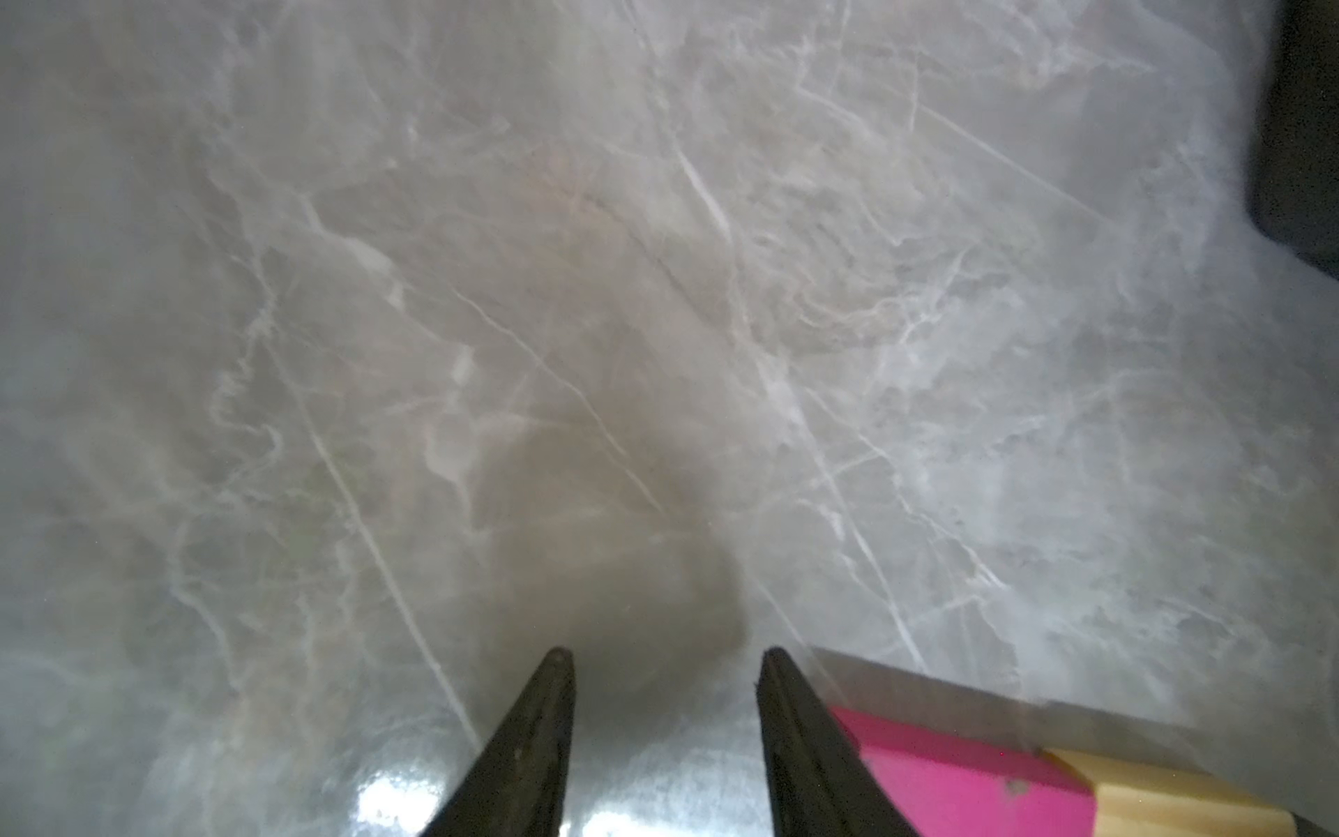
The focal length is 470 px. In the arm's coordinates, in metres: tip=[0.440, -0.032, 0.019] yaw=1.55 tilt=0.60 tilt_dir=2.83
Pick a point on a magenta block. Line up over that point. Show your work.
Magenta block: pixel (964, 768)
Spot straight below the gripper: (660, 665)
Error right in the picture ≈ 0.064 m
Error up in the picture ≈ -0.021 m
Picture right, in the arm's axes = (cos(yaw), sin(yaw)) = (cos(1.55), sin(1.55)) = (0.021, 1.000)
Picture up, in the arm's axes = (-sin(yaw), cos(yaw)) = (-1.000, 0.021)
Move = error right * picture right + error up * picture up = 0.064 * (0.021, 1.000) + (-0.021) * (-1.000, 0.021) = (0.022, 0.064) m
Goal = tip + move = (0.440, -0.032) + (0.022, 0.064) = (0.462, 0.032) m
Distance to move = sqrt(0.022^2 + 0.064^2) = 0.068 m
Lined up to begin with (within 0.02 m)? 0.068 >= 0.02, so no
